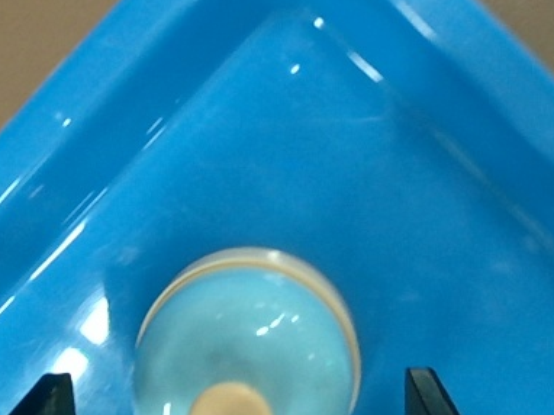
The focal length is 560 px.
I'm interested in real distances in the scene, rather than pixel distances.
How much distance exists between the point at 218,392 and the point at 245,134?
0.07m

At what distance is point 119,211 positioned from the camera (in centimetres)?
17.0

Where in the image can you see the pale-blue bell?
[245, 372]

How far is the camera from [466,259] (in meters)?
0.17

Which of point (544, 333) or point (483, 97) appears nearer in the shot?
point (483, 97)

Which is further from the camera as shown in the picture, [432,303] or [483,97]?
[432,303]

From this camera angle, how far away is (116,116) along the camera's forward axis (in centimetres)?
14.5

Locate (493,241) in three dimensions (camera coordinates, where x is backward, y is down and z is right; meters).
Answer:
(-0.165, 0.010, 0.064)

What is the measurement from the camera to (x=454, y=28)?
131mm

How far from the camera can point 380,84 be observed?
16.2 centimetres

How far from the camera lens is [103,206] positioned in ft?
0.56

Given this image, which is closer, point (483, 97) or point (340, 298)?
point (483, 97)

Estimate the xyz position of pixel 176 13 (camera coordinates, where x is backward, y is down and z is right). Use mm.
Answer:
(-133, -47, -24)

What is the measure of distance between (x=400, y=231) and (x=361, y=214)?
1.3 cm

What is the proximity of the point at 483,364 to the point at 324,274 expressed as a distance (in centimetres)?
5.5

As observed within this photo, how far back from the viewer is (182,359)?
5.51 inches

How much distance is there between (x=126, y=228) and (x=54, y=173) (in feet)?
0.10

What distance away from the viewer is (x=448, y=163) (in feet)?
0.54
